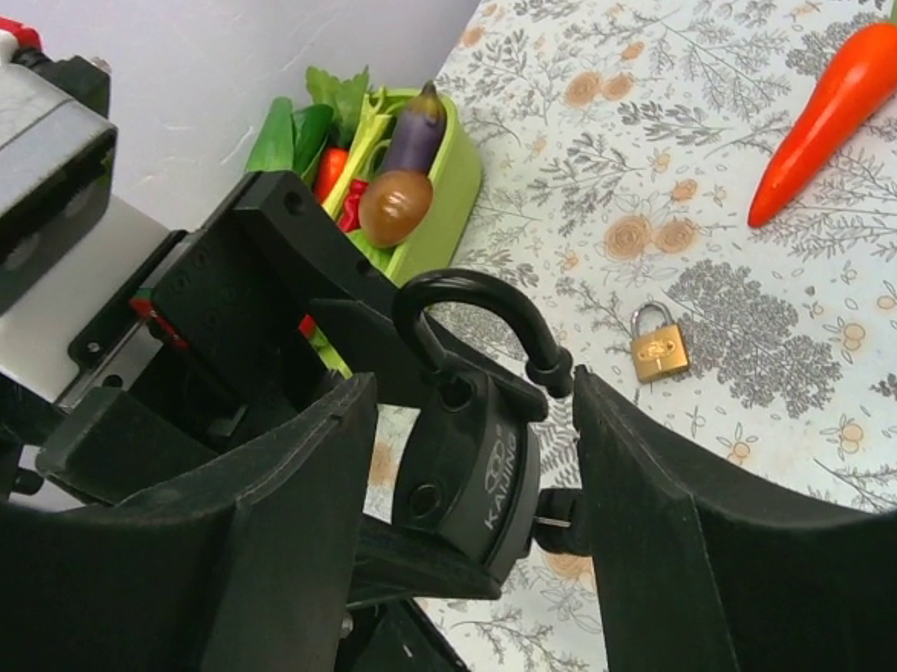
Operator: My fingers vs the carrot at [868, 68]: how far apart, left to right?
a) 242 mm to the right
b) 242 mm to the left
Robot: a
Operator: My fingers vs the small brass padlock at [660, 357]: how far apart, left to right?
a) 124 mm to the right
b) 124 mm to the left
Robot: a
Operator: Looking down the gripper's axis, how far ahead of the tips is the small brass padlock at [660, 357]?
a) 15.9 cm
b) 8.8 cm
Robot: a
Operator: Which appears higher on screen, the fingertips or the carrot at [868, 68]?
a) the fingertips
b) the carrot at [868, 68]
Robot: b
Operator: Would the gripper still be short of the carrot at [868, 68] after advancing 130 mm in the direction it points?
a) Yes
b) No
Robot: a
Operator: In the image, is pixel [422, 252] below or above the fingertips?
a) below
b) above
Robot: b
